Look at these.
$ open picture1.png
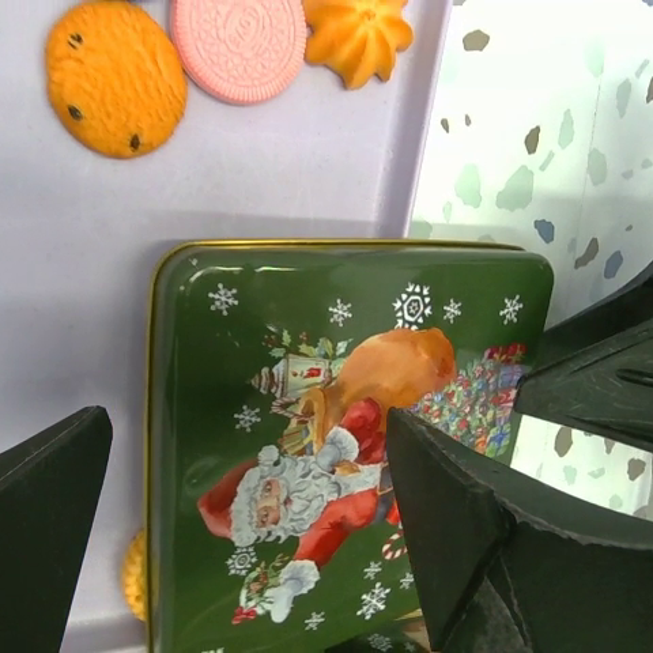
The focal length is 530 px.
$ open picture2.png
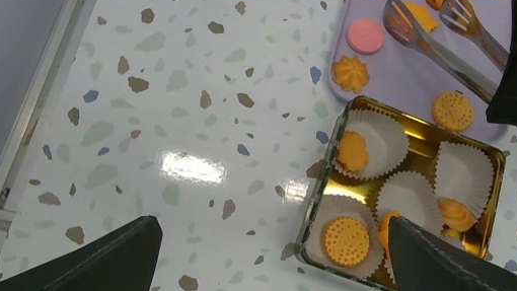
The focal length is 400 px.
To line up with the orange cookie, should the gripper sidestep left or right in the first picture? left
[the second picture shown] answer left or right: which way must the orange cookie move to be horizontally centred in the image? left
